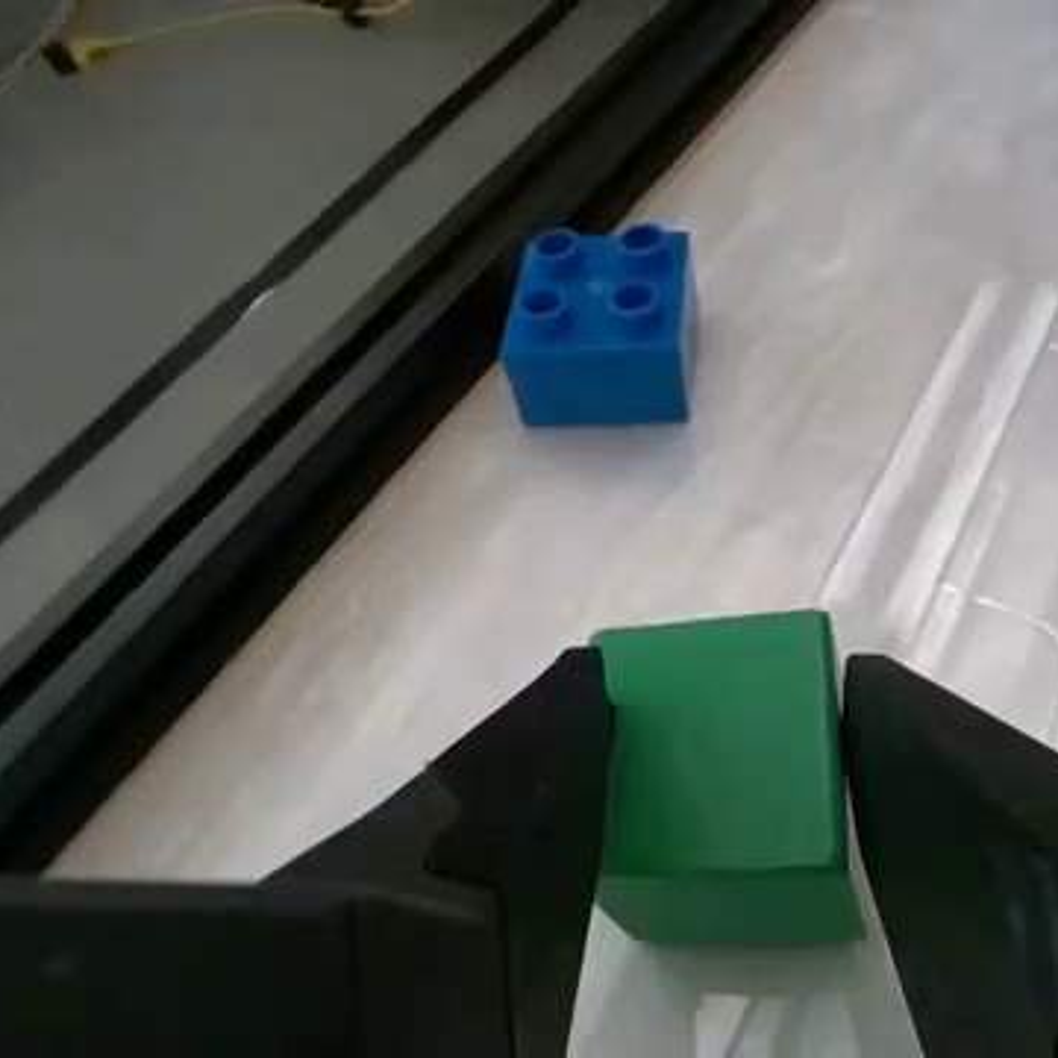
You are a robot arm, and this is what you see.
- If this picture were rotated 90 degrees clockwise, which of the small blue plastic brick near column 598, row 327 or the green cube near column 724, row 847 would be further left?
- The green cube
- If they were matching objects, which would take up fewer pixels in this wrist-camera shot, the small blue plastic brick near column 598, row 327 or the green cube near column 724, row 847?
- The small blue plastic brick
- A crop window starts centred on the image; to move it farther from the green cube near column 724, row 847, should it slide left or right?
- Left
